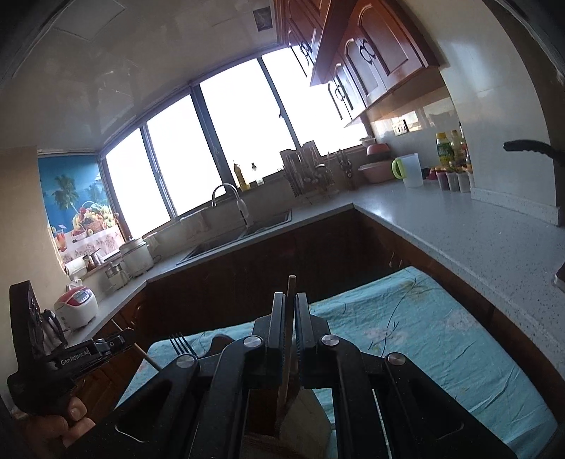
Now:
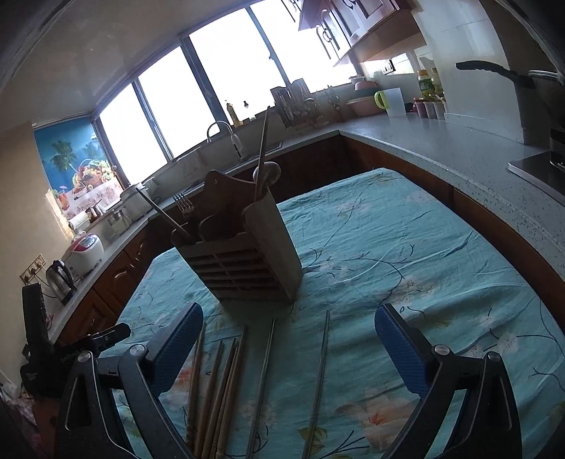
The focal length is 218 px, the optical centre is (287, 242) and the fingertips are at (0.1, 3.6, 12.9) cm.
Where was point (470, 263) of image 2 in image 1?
[508, 411]
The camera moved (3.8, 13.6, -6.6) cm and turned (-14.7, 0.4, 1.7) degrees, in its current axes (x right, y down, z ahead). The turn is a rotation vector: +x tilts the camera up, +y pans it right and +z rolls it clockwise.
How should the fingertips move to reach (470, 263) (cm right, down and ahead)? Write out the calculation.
Match in image 1: (508, 411)
Lens distortion: too large to triangulate
Depth ≈ 19.2 cm
Right of the camera ≈ 22.2 cm
Down from the camera ≈ 2.6 cm
From the fingertips = (right, down, depth) − fingertips = (22.2, 2.6, 19.2) − (0.1, 3.6, 12.9) = (22.1, -1.0, 6.3) cm
Between the fingers? no
